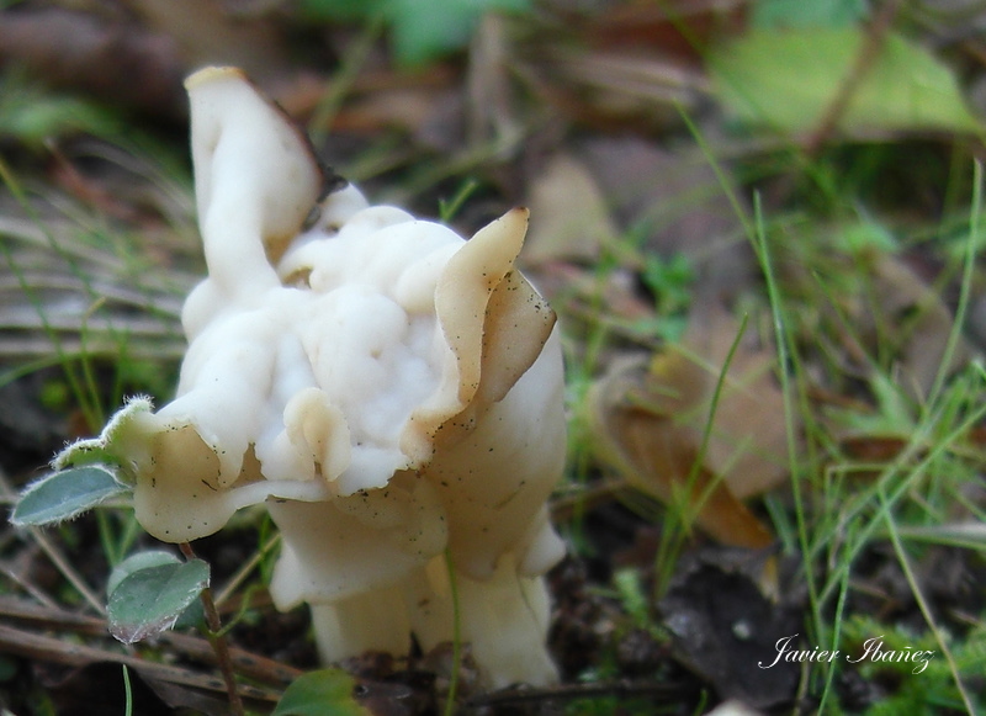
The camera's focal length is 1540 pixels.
Camera distance of the fuzzy green leaf at <65, 496>?
Looks like 0.164 meters.
Say the depth of the white mushroom at <358, 403>.
That's 0.162 meters.
is the dry brown leaf at <677, 425> nearer to camera compared to the point at <459, 419>
No.
